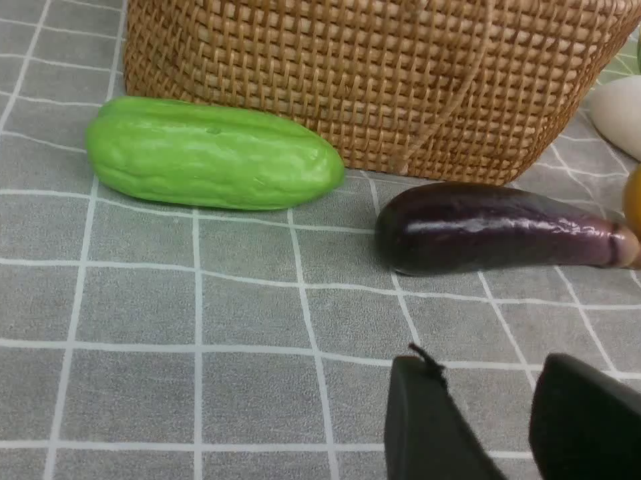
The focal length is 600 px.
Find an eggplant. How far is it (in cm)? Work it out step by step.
Pixel: (494, 227)
Edge pixels: (505, 187), (509, 267)
Size in pixels = √((509 − 505)² + (267 − 187)²) = 80 px
Physical size ≈ 3.9 cm
Distance = focal length × physical size / size in pixels = 600 × 3.9 / 80 = 29.2 cm
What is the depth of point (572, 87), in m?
0.30
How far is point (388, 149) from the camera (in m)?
0.32
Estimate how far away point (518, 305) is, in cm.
30.4
